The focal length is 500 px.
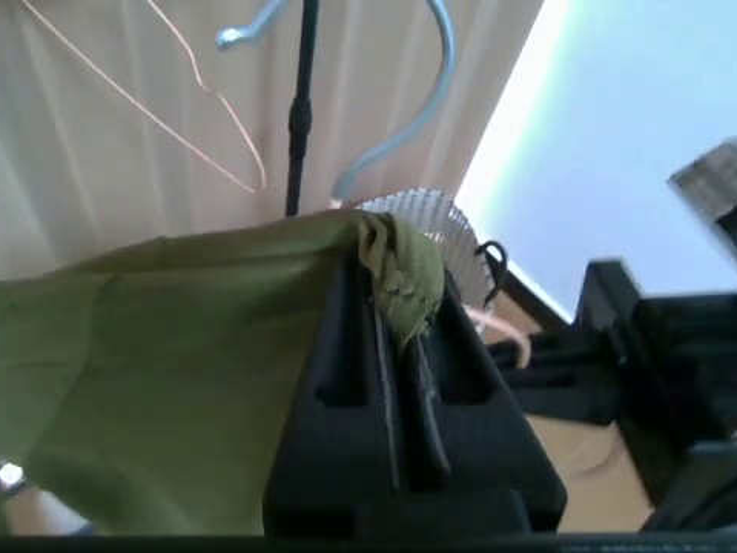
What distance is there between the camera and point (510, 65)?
4.407ft

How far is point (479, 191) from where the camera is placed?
1605 mm

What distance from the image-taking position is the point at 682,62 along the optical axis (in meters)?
1.04

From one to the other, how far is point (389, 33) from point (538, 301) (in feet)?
3.12

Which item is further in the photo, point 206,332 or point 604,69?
point 604,69

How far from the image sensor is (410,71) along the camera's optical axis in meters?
1.11

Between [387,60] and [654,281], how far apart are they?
852mm

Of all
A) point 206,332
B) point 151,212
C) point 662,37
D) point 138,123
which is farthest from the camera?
point 662,37

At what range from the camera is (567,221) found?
4.607 feet

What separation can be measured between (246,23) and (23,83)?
33.1 cm

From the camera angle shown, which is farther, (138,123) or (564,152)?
(564,152)

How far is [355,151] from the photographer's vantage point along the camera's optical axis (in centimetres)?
116.8

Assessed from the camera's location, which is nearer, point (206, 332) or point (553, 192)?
point (206, 332)

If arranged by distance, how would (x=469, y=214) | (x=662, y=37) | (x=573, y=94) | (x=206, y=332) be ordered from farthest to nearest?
(x=469, y=214) > (x=573, y=94) > (x=662, y=37) > (x=206, y=332)

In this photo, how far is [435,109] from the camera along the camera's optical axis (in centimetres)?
127.4

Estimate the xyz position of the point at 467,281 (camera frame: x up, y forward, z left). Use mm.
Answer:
(-12, 1180, -229)

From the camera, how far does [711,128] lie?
3.453 ft

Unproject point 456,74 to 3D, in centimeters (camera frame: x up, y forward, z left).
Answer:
(49.1, 122.7, -21.3)

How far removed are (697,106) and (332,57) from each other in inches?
29.76

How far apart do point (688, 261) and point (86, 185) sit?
50.30 inches

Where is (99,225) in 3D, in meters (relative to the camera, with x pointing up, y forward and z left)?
(0.095, 0.900, 0.496)

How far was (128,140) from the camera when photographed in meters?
0.77

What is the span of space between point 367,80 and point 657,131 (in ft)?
2.15
